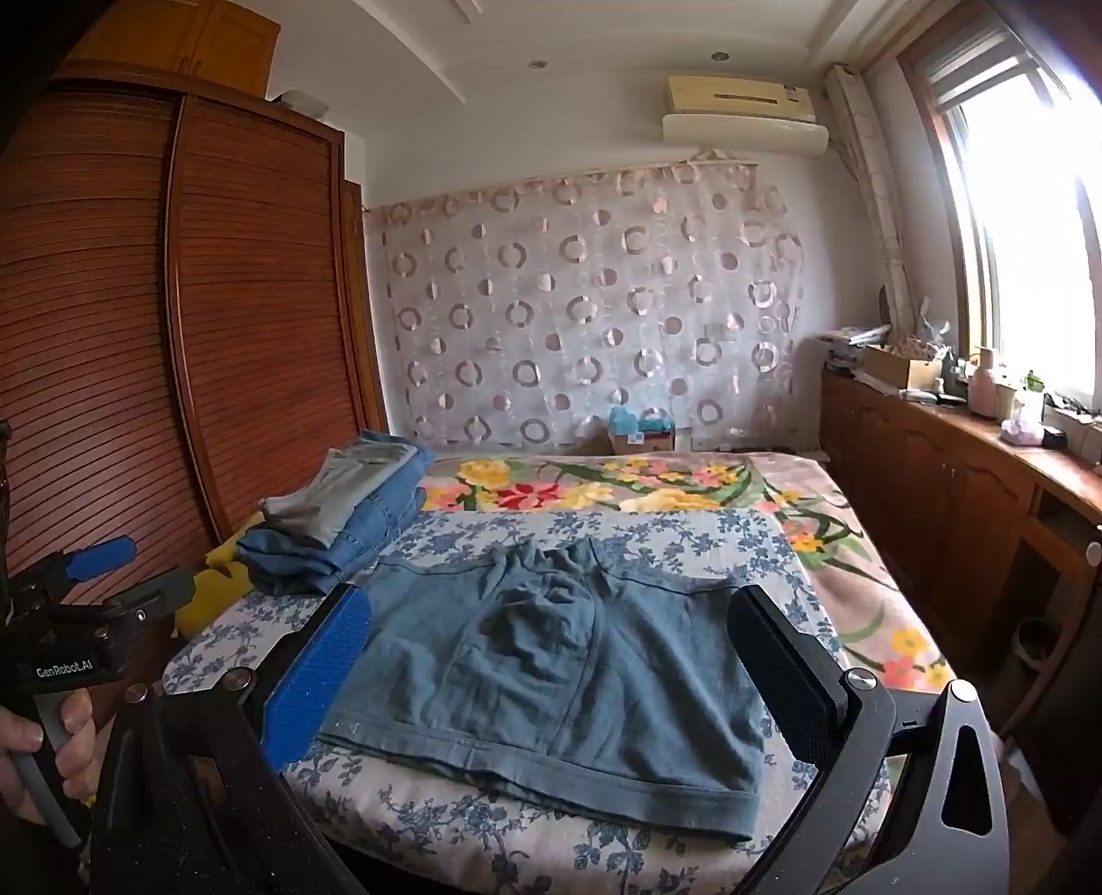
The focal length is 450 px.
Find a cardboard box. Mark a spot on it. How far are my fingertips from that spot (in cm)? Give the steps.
Where the fingertips would meet: at (548, 600), depth ≈ 12.9 cm
Cardboard box: at (652, 439), depth ≈ 198.5 cm
Ahead = object depth − fingertip depth = 198.5 − 12.9 = 185.6 cm
Right of the fingertips ≈ 48.9 cm
Down from the fingertips ≈ -21.0 cm
Total distance = √(ahead² + right² + down²) = √(185.6² + 48.9² + (-21.0)²) = 193.1 cm
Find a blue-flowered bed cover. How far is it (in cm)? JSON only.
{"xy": [445, 831], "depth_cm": 14.3}
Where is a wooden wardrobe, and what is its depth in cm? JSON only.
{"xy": [189, 349], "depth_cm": 71.1}
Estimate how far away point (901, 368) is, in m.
1.289
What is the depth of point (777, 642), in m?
0.081
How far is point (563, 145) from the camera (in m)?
1.793
